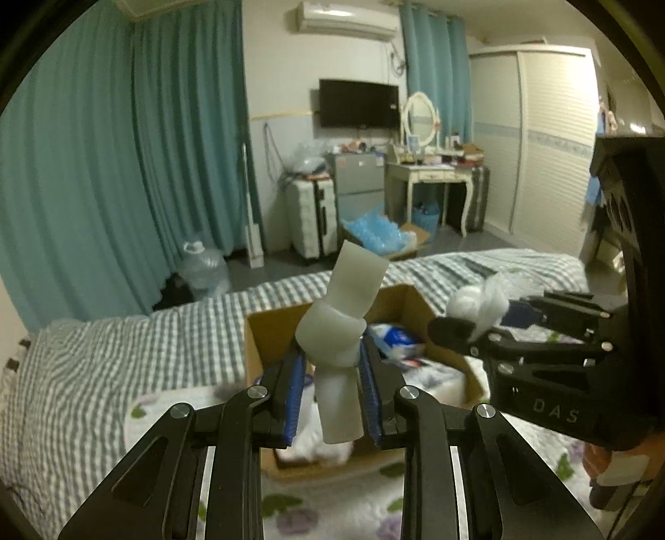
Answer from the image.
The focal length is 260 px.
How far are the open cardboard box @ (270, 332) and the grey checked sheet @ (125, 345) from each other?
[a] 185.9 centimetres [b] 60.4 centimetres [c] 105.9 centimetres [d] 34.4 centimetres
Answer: [d]
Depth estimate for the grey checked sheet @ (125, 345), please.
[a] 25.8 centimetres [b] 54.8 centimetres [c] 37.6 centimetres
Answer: [c]
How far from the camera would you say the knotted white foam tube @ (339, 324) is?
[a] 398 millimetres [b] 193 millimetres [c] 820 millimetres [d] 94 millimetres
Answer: [d]
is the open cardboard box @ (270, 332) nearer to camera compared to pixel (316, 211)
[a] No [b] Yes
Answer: [b]
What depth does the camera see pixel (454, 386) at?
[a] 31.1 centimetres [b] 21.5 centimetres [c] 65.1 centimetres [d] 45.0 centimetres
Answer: [b]
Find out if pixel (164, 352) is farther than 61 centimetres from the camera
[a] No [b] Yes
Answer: [a]
